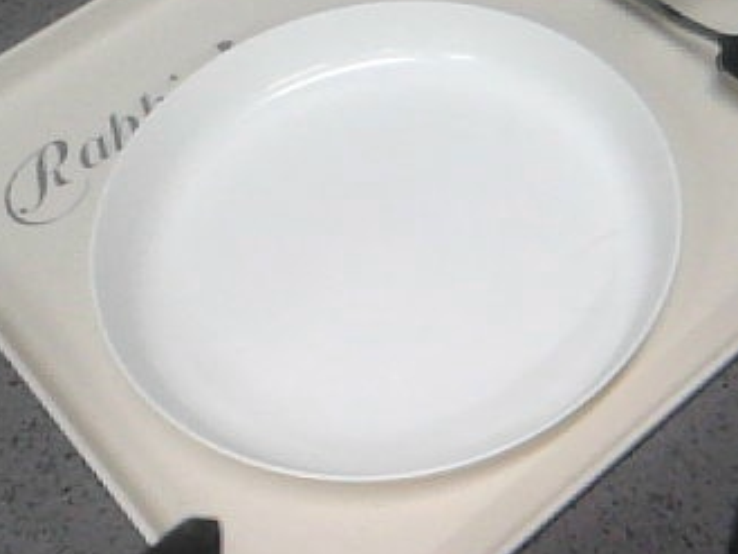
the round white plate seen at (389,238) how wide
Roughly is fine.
18 cm.

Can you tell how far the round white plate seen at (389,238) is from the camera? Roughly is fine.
36 cm.

